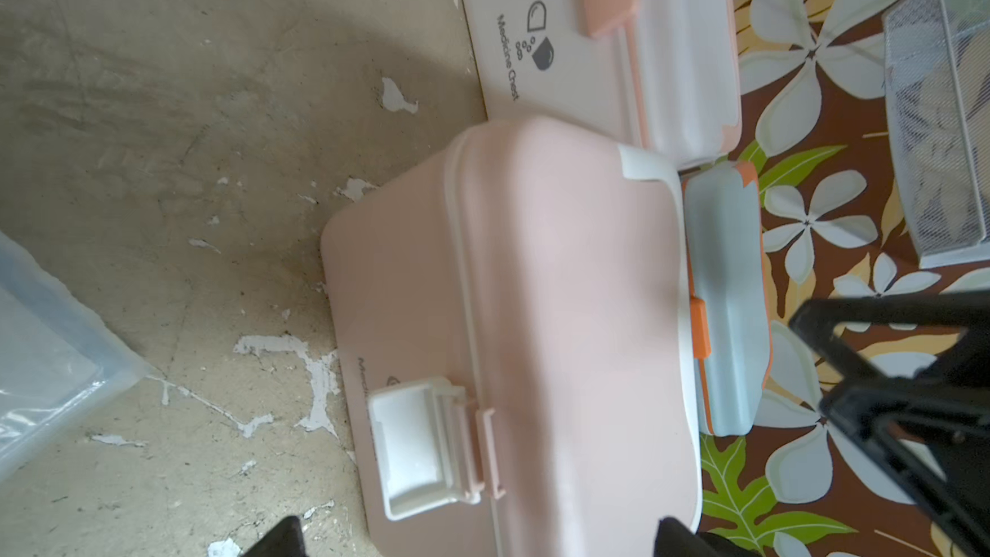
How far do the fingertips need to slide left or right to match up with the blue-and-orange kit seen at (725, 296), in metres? right 0.193
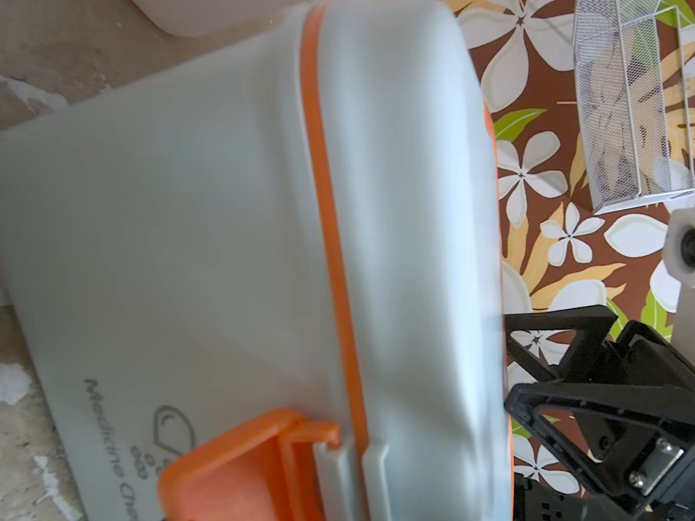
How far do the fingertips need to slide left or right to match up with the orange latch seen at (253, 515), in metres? left 0.032
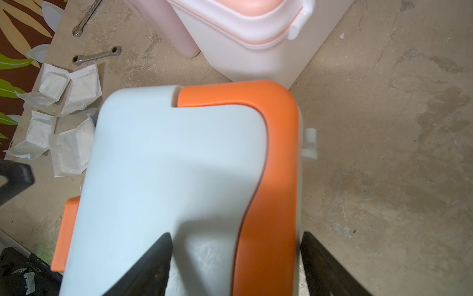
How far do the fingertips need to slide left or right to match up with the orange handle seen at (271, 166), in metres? right 0.019
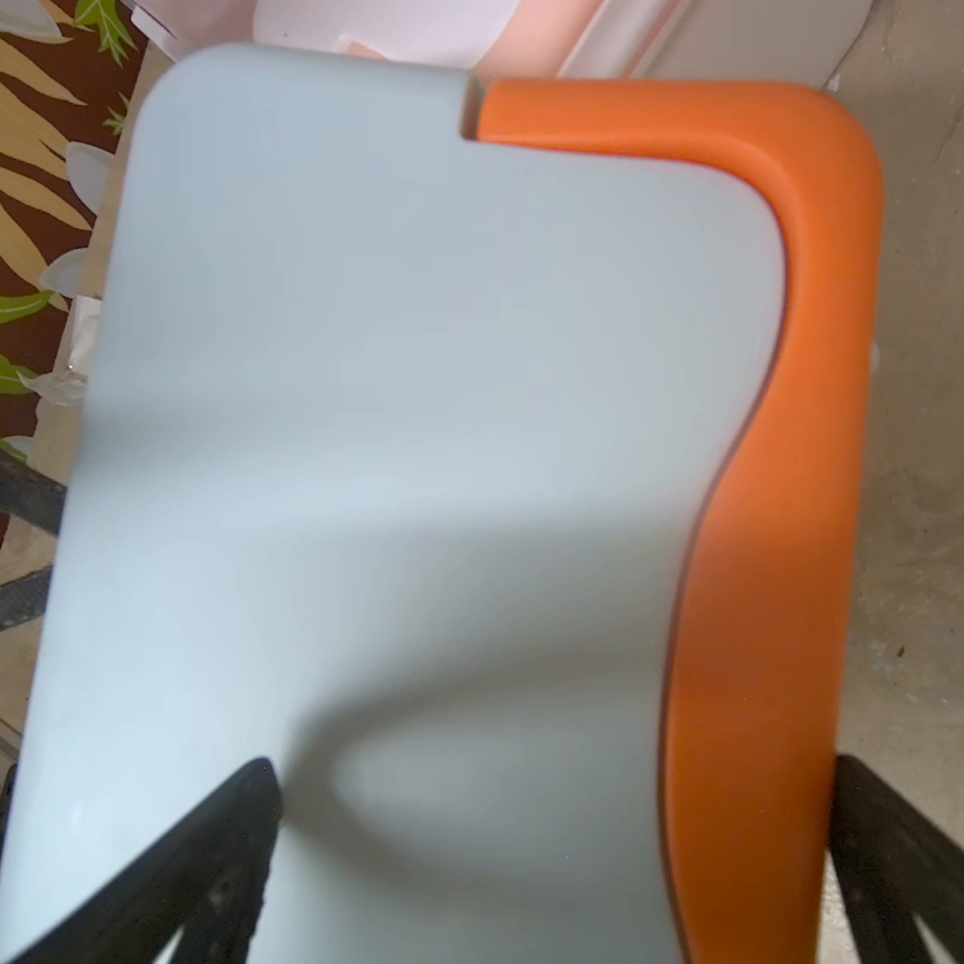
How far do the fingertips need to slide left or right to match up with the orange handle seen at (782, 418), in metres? right 0.037
